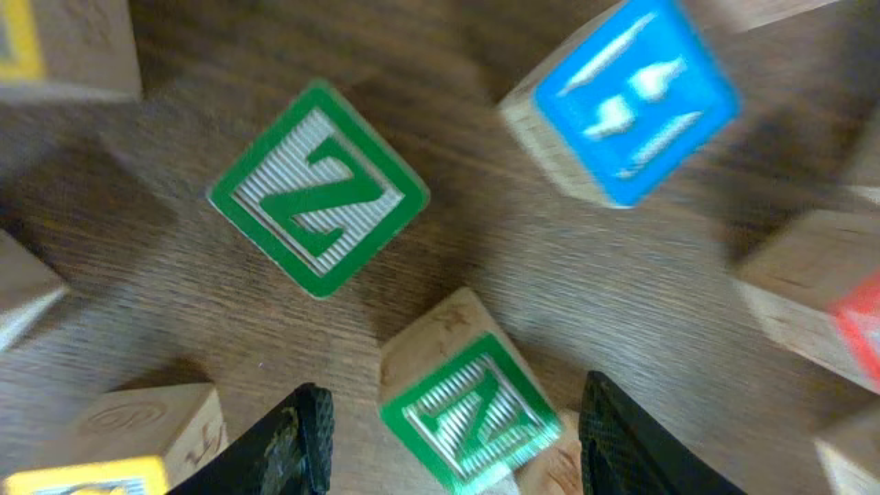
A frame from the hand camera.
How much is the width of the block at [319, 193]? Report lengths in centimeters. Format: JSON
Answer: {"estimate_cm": 2.9}
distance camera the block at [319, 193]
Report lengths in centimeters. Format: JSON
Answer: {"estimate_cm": 8.3}
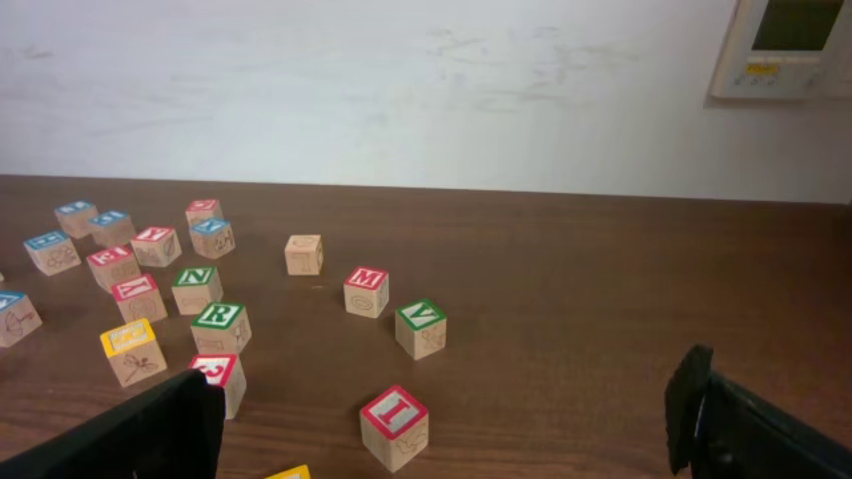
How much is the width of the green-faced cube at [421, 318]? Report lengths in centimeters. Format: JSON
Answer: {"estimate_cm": 4.4}
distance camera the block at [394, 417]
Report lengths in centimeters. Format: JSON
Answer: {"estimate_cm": 25.4}
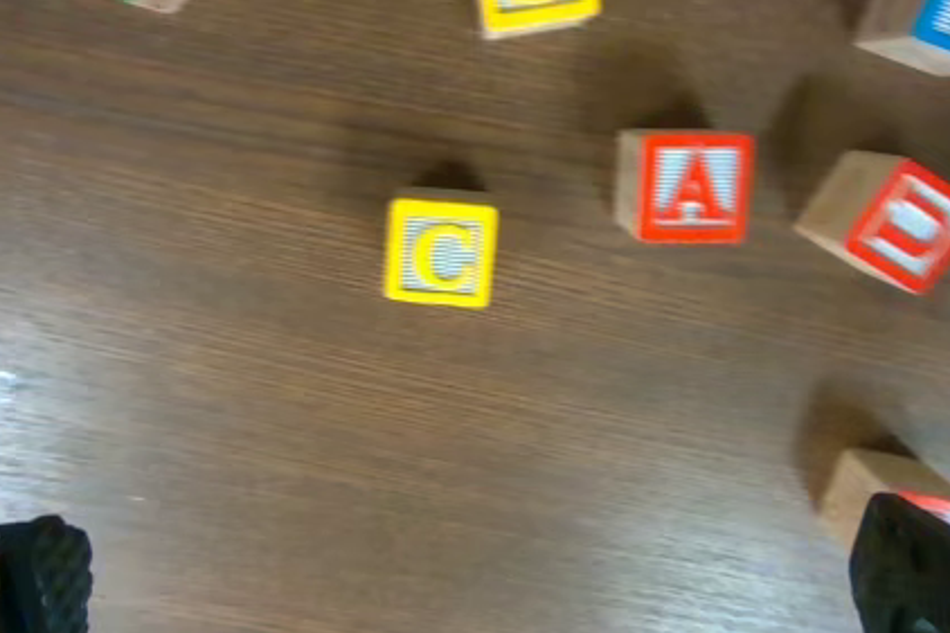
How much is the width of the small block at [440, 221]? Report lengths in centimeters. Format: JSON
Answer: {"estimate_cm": 3.0}
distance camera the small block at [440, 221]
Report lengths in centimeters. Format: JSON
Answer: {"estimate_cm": 20.7}
